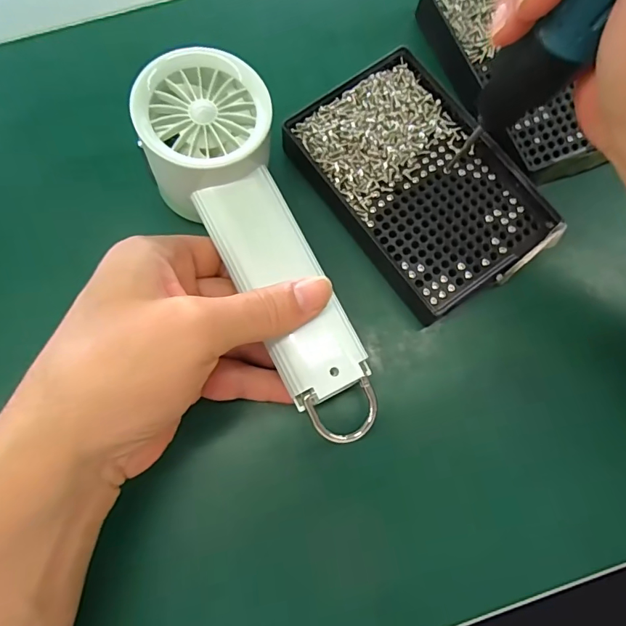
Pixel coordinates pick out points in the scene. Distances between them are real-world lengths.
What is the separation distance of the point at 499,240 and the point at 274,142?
0.141 m

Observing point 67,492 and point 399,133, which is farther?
point 399,133

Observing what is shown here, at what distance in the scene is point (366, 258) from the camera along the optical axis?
0.843 feet

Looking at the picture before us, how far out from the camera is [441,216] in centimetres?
24.6

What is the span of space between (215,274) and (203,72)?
0.315ft

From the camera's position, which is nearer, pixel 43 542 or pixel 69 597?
pixel 43 542

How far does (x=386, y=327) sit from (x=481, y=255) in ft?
0.207

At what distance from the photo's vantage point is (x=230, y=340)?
169 mm

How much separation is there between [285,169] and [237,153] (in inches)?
2.48

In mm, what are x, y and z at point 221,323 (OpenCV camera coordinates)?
(-34, 4, 166)

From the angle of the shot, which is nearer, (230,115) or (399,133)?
(230,115)

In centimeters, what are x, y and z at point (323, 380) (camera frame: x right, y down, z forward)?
(0.5, 3.0, 20.1)

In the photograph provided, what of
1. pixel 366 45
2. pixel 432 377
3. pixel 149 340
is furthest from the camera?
pixel 366 45

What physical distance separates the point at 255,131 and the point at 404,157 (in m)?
0.087

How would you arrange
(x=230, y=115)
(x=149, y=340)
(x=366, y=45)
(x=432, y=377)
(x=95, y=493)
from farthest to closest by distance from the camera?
(x=366, y=45) > (x=432, y=377) > (x=230, y=115) > (x=95, y=493) > (x=149, y=340)

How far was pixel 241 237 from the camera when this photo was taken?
0.687ft

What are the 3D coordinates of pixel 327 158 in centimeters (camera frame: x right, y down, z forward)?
(0.8, -8.4, 24.6)

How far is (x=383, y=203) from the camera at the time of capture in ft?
0.813

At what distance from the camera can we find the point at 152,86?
8.02 inches

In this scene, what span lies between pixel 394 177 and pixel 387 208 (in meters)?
0.018

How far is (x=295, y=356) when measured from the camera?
0.201 meters

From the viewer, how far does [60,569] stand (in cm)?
17.1

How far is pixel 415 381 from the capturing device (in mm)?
241
